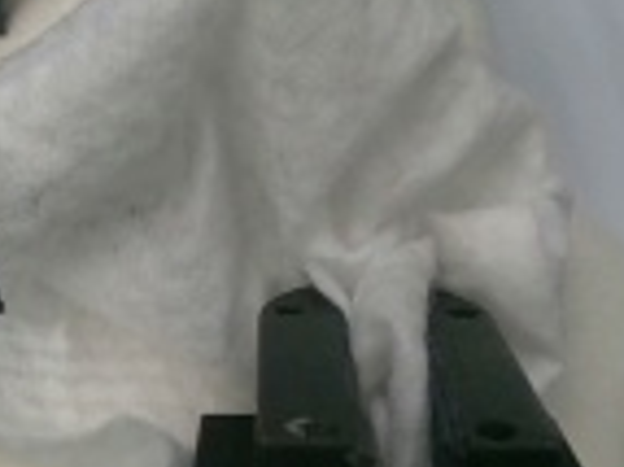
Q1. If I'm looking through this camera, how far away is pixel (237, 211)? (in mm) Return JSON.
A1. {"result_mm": 115}

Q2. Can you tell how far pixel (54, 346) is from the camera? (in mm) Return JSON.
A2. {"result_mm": 111}

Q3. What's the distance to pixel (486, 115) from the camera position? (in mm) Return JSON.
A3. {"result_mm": 119}

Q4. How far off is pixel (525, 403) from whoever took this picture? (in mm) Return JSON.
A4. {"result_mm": 82}

